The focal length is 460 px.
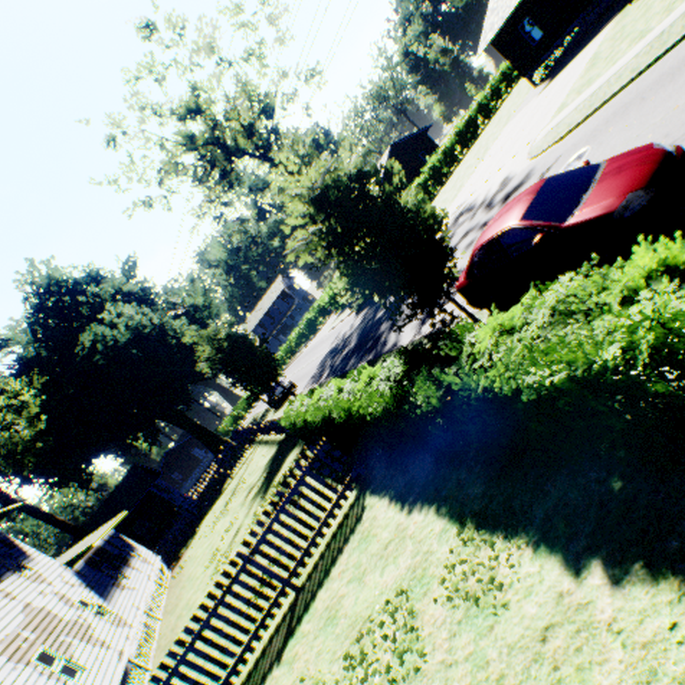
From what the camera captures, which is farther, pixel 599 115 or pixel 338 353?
pixel 338 353

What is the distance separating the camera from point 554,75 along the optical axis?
2873cm

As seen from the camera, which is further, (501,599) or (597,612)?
(501,599)

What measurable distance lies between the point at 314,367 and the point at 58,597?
21837 millimetres

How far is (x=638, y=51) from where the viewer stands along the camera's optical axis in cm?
1486

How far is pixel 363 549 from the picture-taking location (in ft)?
27.9

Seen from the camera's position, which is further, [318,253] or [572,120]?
[572,120]

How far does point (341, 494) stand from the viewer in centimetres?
1063

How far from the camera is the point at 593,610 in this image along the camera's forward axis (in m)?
3.79

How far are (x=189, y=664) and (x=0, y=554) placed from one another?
13.9 metres

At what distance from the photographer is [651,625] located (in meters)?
3.30

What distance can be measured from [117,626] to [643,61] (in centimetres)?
2670

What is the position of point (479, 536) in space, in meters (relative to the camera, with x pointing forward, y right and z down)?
(5.82, 1.84, 2.58)

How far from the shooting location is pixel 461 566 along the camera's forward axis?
5.75 m

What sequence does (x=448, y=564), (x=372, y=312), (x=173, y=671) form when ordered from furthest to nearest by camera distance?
(x=372, y=312)
(x=173, y=671)
(x=448, y=564)

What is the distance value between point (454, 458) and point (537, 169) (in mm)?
13338

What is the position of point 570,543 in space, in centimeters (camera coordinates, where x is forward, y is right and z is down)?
(449, 239, 210)

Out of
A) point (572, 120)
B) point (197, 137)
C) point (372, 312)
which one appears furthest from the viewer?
point (197, 137)

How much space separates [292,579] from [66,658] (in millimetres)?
9145

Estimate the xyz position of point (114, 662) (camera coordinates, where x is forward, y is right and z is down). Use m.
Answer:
(15.59, -7.56, 10.77)

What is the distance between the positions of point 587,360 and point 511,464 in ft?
10.5

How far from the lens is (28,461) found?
35.8 meters

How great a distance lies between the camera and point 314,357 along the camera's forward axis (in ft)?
137
